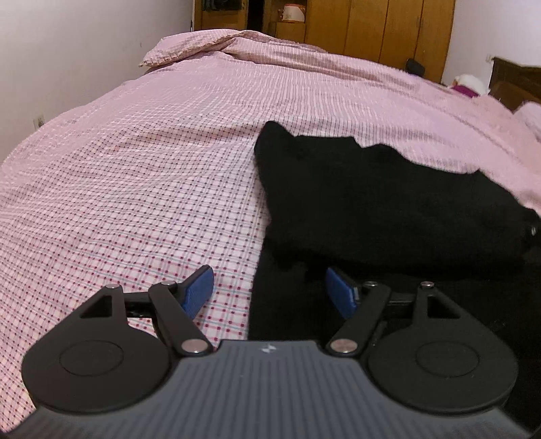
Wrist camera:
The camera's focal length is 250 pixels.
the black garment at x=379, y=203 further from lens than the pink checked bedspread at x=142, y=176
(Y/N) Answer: N
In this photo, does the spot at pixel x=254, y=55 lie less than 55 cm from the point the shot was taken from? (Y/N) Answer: N
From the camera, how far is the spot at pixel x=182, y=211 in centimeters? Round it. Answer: approx. 21 cm
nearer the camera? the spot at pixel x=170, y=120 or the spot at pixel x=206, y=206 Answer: the spot at pixel x=206, y=206
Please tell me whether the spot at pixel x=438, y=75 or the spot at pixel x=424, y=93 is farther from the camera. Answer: the spot at pixel x=438, y=75
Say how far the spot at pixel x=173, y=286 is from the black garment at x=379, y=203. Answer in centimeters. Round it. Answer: approx. 17 cm
